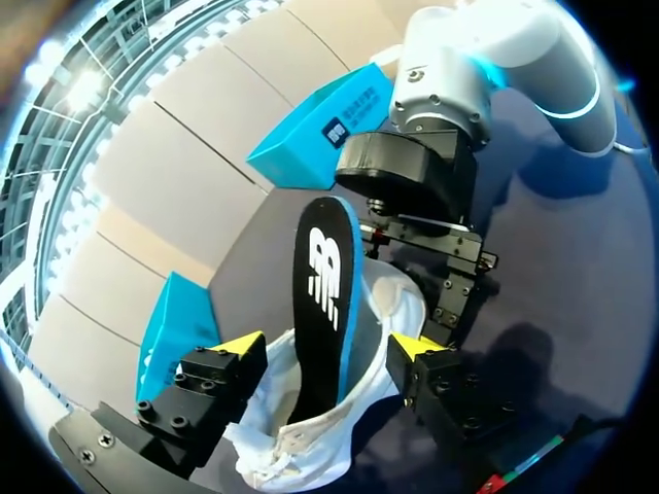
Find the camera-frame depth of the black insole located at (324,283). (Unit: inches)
5.1 inches
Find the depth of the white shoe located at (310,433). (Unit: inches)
3.7 inches
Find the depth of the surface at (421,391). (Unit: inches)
2.4 inches
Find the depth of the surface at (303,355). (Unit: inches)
6.1 inches
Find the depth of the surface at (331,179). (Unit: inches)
17.0 inches
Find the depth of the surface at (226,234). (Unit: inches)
67.6 inches
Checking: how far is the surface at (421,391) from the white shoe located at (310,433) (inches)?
3.0 inches
